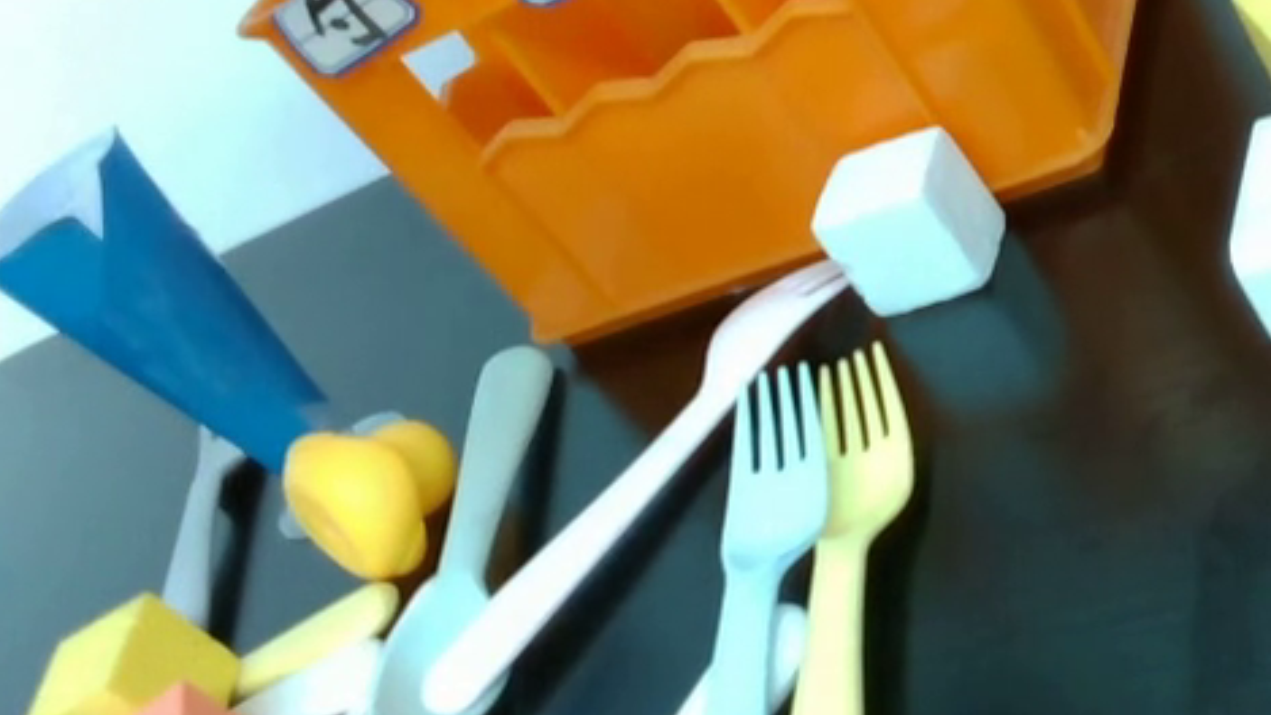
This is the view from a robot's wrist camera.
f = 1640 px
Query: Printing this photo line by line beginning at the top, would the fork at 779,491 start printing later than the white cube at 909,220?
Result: Yes
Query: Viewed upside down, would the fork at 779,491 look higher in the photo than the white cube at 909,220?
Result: Yes
